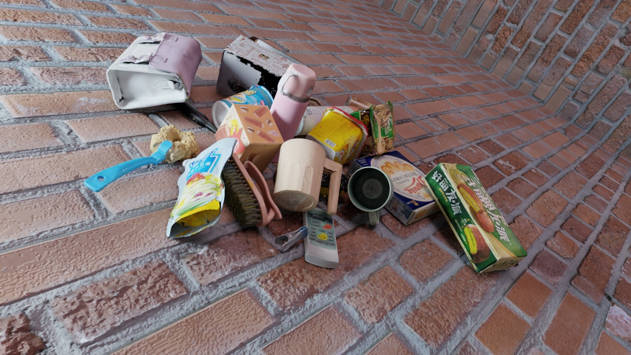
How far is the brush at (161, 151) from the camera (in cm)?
73.5
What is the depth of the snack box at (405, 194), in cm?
102.2
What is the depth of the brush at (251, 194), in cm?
76.2
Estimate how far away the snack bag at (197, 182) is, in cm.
71.1
